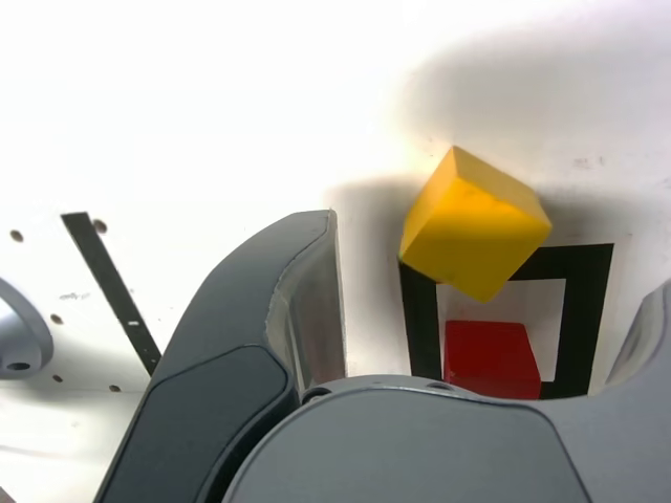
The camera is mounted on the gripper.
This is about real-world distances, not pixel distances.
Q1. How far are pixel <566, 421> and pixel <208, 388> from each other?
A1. about 5.5 cm

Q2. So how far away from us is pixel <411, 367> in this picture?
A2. about 24.4 cm

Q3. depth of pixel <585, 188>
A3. about 17.3 cm

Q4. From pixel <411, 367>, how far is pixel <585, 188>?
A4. about 13.4 cm

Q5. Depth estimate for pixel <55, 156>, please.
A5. about 21.6 cm

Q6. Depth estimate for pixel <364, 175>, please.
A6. about 18.9 cm

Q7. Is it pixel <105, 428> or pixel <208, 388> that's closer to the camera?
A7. pixel <208, 388>

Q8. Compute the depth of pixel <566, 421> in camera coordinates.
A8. about 5.5 cm

